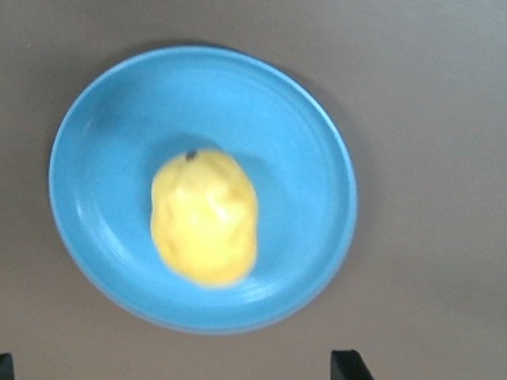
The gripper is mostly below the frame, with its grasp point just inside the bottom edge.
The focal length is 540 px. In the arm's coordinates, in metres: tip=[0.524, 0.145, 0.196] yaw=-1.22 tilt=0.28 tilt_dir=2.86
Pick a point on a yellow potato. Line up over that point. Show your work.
Yellow potato: at (203, 222)
Where the gripper would land: (233, 182)
Gap right in the picture ~ -0.016 m
Gap up in the picture ~ -0.022 m
Picture right, in the arm's axes = (cos(yaw), sin(yaw)) = (cos(-1.22), sin(-1.22)) = (0.344, -0.939)
Picture up, in the arm's axes = (-sin(yaw), cos(yaw)) = (0.939, 0.344)
Move = gap right * picture right + gap up * picture up = -0.016 * (0.344, -0.939) + (-0.022) * (0.939, 0.344) = (-0.026, 0.007) m
New position = tip + move = (0.524, 0.145) + (-0.026, 0.007) = (0.498, 0.152) m
Length of the move = sqrt((-0.026)**2 + 0.007**2) = 0.027 m
Lined up before the move (within 0.02 m)? 0.027 >= 0.02, so no
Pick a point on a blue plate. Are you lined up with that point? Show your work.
Blue plate: at (167, 103)
Where the gripper would land: (233, 182)
Gap right in the picture ~ -0.046 m
Gap up in the picture ~ 0.037 m
Picture right, in the arm's axes = (cos(yaw), sin(yaw)) = (cos(-1.22), sin(-1.22)) = (0.344, -0.939)
Picture up, in the arm's axes = (-sin(yaw), cos(yaw)) = (0.939, 0.344)
Move = gap right * picture right + gap up * picture up = -0.046 * (0.344, -0.939) + 0.037 * (0.939, 0.344) = (0.019, 0.056) m
New position = tip + move = (0.524, 0.145) + (0.019, 0.056) = (0.543, 0.201) m
Length of the move = sqrt(0.019**2 + 0.056**2) = 0.059 m
Lined up (within 0.02 m)? 0.059 >= 0.02, so no
